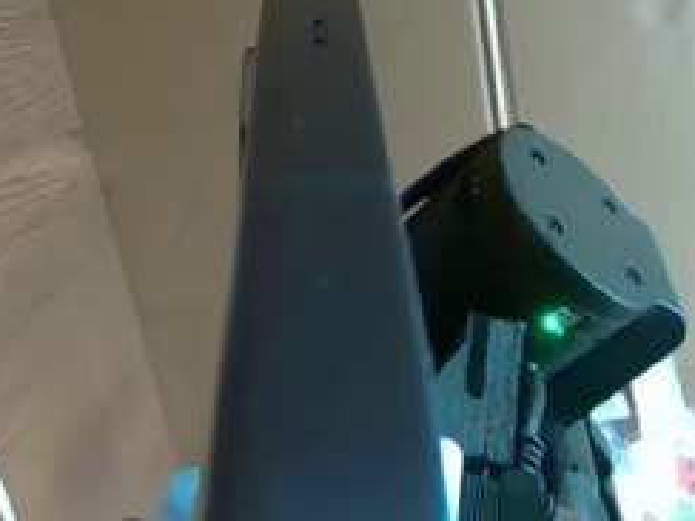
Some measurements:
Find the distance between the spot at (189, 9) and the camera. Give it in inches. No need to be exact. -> 37 inches
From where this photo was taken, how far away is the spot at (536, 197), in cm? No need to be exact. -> 23 centimetres
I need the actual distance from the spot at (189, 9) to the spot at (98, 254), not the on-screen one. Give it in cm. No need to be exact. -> 27 centimetres
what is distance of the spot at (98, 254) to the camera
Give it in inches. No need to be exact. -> 38 inches
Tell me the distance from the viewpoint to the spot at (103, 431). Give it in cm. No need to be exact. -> 90 centimetres
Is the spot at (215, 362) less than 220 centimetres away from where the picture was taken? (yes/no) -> yes
